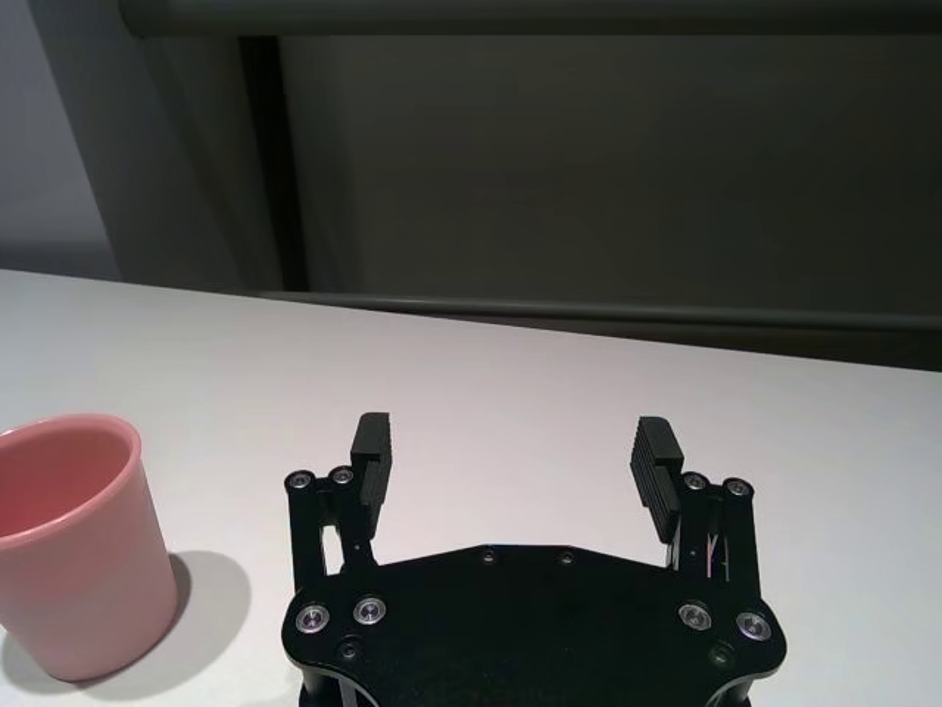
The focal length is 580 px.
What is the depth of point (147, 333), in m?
0.47
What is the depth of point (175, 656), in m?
0.23
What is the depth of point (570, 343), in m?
0.45
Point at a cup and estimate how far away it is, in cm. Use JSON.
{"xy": [86, 575], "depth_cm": 19.7}
